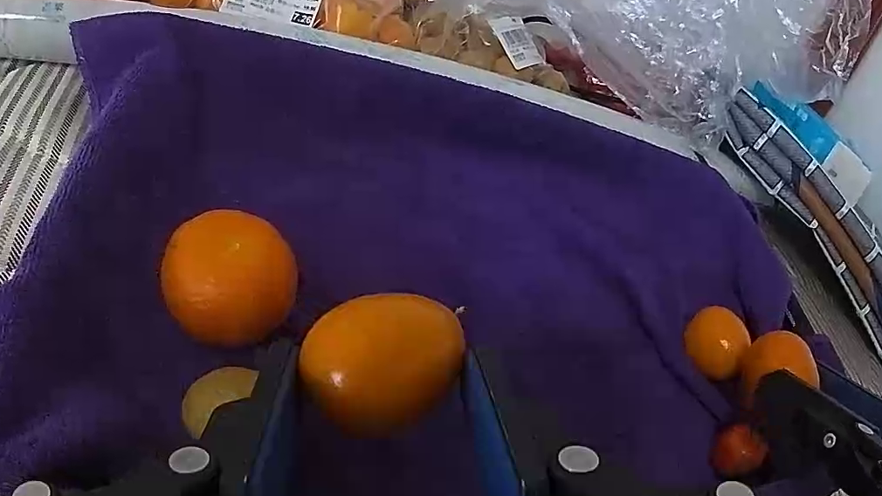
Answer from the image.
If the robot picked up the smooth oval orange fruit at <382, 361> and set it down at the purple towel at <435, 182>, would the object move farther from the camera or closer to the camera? farther
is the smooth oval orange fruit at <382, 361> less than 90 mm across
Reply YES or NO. YES
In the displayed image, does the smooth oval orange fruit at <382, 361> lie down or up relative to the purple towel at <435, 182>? down
